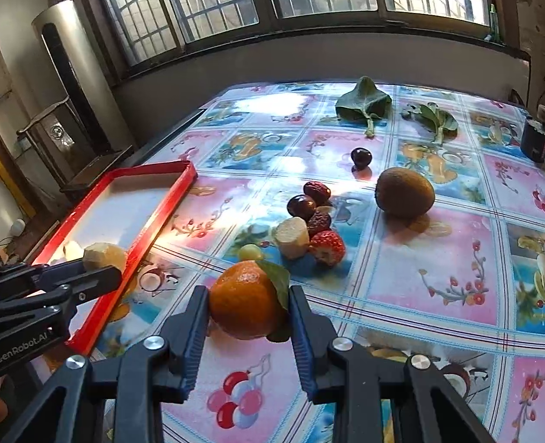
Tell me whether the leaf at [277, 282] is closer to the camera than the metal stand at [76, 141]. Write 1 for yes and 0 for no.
1

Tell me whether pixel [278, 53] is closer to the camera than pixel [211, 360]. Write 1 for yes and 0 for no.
0

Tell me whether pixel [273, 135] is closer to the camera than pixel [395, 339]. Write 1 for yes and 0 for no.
0

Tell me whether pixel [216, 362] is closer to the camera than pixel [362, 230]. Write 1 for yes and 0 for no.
1

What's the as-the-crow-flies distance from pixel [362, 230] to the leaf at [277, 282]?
About 15.9 cm.

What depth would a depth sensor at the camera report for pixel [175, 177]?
About 37.7 cm.

